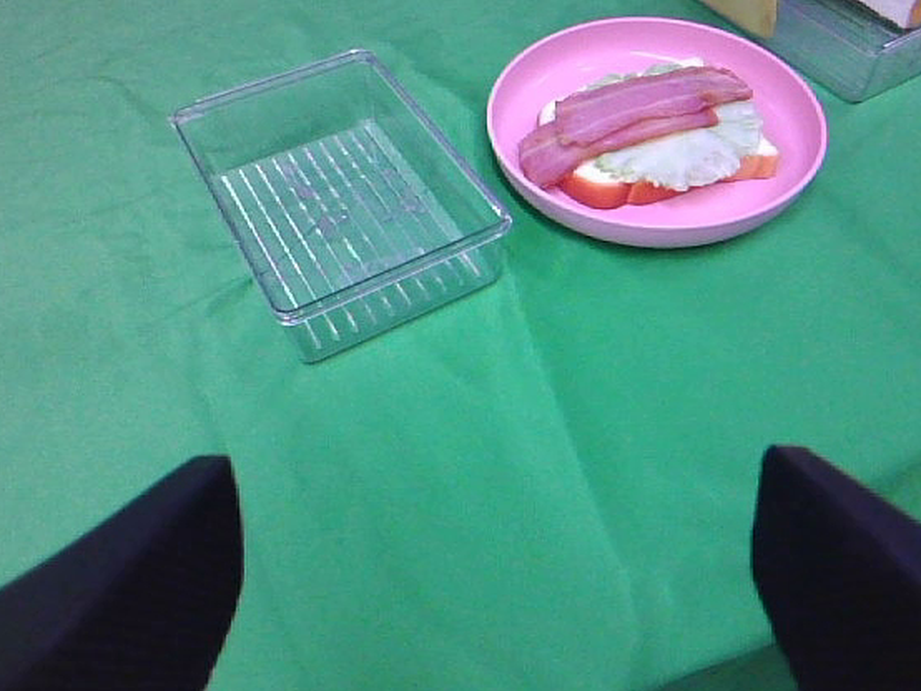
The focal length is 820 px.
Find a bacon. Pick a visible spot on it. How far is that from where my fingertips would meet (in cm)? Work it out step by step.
Where the fingertips would meet: pixel (492, 508), depth ~ 12.1 cm
Bacon: pixel (591, 113), depth ~ 51.6 cm
Forward = object depth - fingertip depth = 51.6 - 12.1 = 39.5 cm
Right of the fingertips ~ 6.1 cm
Down from the fingertips ~ -14.5 cm
Distance = sqrt(forward**2 + right**2 + down**2) = sqrt(39.5**2 + 6.1**2 + (-14.5)**2) = 42.5 cm
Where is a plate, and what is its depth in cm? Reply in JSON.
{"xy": [566, 62], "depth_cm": 58.0}
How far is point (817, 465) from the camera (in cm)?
10.9
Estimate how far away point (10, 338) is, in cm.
45.1
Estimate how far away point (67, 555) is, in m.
0.089
